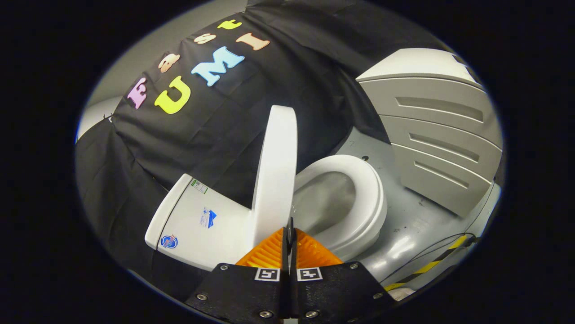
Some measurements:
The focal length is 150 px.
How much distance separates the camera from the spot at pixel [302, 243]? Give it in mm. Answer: 106 mm.
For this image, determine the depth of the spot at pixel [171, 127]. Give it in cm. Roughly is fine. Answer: 81 cm.
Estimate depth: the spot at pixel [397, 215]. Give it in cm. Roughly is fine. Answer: 51 cm.
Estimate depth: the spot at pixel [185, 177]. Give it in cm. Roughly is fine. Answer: 44 cm.
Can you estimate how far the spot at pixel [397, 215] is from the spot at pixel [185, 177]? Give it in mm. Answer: 899 mm.
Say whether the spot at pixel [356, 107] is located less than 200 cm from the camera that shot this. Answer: Yes.
